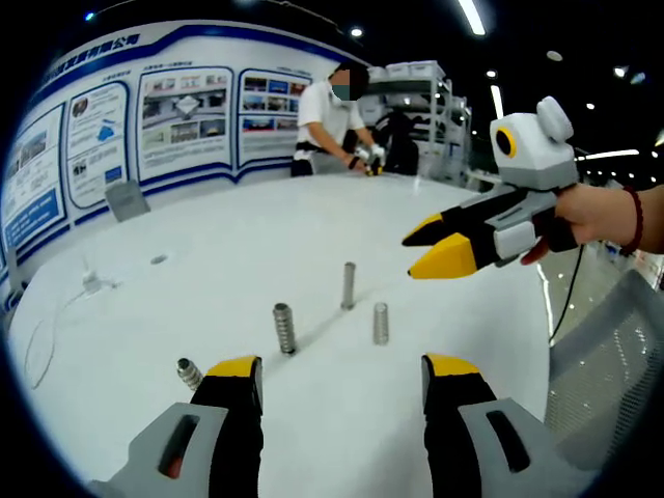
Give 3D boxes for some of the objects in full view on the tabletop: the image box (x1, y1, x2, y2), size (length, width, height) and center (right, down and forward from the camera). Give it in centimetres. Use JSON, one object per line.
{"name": "metal bolt", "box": [273, 303, 297, 356], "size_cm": [1.5, 0.7, 5.8], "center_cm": [-4.1, 7.4, 18.1]}

